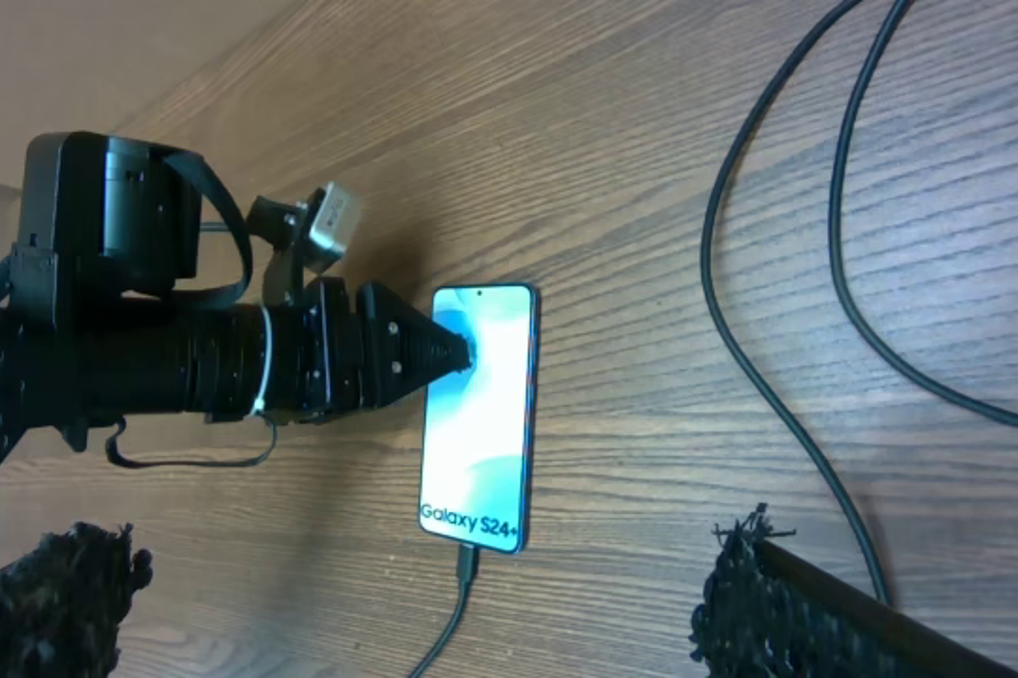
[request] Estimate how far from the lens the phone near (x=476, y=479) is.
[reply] Depth: 0.372m.
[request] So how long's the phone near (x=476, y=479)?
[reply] Looks like 0.156m.
